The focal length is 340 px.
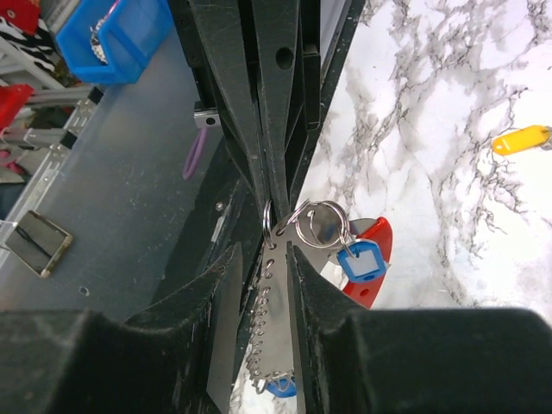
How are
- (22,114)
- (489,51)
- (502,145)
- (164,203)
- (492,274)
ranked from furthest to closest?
1. (22,114)
2. (164,203)
3. (489,51)
4. (502,145)
5. (492,274)

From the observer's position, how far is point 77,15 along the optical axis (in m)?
0.695

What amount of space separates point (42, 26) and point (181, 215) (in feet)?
5.799

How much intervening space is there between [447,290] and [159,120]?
52.8 centimetres

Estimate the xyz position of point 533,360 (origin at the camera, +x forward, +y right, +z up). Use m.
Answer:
(0.031, 0.023, -0.014)

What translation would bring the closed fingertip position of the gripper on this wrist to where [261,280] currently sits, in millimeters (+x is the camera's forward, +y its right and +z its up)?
(20, -2, -16)

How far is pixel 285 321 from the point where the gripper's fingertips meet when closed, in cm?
5.3

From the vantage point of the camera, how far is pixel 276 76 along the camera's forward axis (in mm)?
153

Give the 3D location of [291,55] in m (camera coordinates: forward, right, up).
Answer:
(0.152, 0.006, 0.069)

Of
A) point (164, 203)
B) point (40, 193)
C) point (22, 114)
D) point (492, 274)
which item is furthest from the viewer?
point (22, 114)

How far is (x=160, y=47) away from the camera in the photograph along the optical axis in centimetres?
72.5

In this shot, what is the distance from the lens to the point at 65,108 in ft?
2.558

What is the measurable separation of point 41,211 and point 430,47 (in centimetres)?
70.8

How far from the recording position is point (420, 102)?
1.323 feet

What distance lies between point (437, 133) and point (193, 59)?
0.983ft

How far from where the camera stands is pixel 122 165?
59.1 centimetres

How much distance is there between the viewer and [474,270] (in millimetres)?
303

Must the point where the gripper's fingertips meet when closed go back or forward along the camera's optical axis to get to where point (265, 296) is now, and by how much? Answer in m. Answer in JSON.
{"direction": "forward", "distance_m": 0.024}

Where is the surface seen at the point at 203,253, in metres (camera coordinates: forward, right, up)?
(0.433, -0.095, -0.057)

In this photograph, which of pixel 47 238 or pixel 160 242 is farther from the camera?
pixel 47 238

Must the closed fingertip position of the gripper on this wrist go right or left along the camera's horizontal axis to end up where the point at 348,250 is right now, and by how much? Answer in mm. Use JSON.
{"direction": "right", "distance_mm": 41}

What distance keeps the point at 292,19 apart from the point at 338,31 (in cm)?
43.3

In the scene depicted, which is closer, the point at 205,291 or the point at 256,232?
the point at 205,291

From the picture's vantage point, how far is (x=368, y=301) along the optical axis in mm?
195

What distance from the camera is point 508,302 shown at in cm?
28.2

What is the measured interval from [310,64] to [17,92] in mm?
894

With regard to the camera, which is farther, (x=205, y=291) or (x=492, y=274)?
(x=492, y=274)
